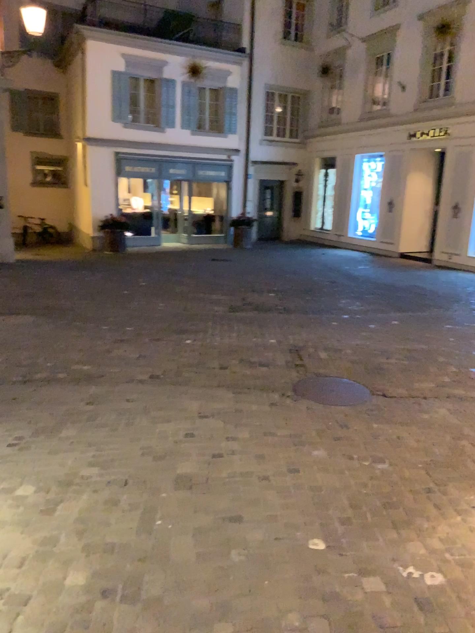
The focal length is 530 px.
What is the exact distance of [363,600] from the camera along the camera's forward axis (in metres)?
2.29

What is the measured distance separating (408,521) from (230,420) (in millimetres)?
1676

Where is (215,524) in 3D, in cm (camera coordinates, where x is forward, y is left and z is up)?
(281, 11, -115)

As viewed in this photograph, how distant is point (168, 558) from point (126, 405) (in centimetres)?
203

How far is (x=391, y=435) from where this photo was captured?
4012mm

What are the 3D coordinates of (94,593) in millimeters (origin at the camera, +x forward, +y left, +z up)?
(2279, 618, -1232)

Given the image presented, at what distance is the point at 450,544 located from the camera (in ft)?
8.85

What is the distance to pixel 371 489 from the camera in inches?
126

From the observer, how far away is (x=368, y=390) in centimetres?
495

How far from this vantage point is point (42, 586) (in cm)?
231

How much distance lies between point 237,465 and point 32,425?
163 centimetres

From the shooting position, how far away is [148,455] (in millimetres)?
3568

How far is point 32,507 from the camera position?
2.91 meters

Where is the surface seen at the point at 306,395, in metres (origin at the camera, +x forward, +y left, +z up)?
(4.80, -0.64, -0.79)

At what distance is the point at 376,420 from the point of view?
428cm

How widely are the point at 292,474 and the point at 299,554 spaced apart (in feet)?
2.61
